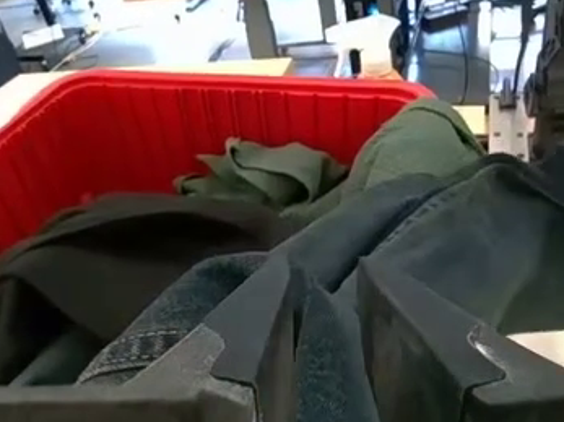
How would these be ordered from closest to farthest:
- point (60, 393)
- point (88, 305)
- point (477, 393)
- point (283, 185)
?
point (60, 393) < point (477, 393) < point (88, 305) < point (283, 185)

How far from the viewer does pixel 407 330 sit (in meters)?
0.074

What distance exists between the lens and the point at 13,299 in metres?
0.317

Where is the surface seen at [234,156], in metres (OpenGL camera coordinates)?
(-0.049, 0.057, -0.542)

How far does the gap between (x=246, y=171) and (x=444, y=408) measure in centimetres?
46.8

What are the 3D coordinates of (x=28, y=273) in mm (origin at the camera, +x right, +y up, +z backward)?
(-158, -39, -325)

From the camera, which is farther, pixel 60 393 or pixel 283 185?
pixel 283 185

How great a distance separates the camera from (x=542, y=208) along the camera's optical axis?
0.924 ft

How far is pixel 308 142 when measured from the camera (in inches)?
22.52

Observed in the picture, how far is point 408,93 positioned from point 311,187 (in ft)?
0.455

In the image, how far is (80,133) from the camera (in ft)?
2.015

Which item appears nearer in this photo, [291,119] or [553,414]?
[553,414]

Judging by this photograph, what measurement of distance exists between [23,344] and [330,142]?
1.185ft

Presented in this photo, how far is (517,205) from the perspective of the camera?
11.07 inches

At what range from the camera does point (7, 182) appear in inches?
20.56

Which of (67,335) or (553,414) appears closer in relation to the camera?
(553,414)

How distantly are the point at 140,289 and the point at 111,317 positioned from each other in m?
0.029

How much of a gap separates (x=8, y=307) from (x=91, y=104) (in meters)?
0.350

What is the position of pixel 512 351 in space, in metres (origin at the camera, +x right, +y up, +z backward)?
(0.029, -0.018, -0.067)

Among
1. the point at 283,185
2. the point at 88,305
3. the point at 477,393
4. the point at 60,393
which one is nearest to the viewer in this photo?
the point at 60,393

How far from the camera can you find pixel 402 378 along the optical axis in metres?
0.078

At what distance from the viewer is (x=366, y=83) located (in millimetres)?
541

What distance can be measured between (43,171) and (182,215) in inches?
10.83
